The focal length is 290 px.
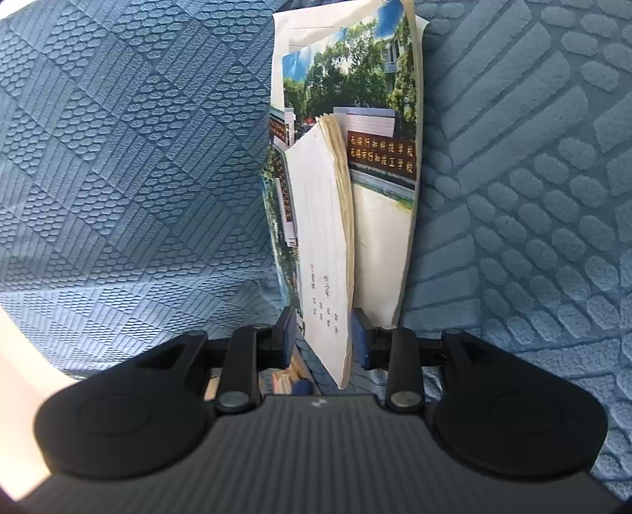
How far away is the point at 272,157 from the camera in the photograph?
11.48 inches

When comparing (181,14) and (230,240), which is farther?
(230,240)

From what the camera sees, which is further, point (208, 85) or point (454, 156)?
point (208, 85)

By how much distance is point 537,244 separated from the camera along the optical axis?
3.04 inches

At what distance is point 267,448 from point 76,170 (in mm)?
318

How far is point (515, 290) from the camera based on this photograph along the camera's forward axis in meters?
0.087

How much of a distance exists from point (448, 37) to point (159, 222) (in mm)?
313

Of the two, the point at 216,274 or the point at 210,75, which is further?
the point at 216,274

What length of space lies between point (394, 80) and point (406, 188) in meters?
0.050

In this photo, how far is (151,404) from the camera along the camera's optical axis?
48 mm

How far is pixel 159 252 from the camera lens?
30.6 cm

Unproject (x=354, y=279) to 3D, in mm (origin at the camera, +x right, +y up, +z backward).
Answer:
(21, -22, -171)

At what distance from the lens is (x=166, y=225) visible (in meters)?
0.296

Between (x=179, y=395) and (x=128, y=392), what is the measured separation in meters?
0.013

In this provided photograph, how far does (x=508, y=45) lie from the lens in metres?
0.068

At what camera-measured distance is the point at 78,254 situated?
26.1cm

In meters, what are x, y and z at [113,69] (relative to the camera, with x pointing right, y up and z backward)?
(-0.188, 0.158, -0.180)
